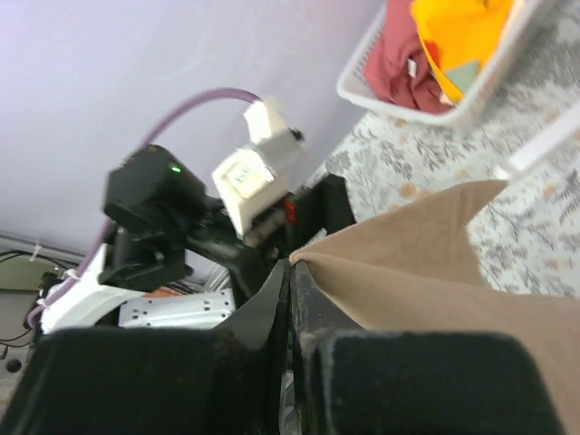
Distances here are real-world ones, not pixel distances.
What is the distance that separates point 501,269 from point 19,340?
82.4 centimetres

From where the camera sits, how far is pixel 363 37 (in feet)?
2.083

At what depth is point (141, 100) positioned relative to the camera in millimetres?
592

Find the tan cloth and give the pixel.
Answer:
[435, 273]

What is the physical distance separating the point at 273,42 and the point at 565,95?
1.488ft

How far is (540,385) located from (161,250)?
32.3 cm

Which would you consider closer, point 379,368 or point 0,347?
point 379,368

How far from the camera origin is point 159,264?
0.328 m

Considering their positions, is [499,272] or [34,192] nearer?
[499,272]

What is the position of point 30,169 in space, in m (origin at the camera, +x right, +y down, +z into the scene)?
(-0.438, -0.086, 0.584)

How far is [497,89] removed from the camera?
539mm

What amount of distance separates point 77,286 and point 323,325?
39.6cm

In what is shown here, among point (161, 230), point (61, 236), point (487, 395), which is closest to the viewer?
point (487, 395)

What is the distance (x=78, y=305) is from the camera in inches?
15.60

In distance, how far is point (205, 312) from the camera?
517 millimetres

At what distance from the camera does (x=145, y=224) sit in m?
0.282

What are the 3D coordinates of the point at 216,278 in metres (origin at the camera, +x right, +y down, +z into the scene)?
(-0.192, 0.142, 0.886)

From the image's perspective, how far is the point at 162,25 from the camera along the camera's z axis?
0.539 metres
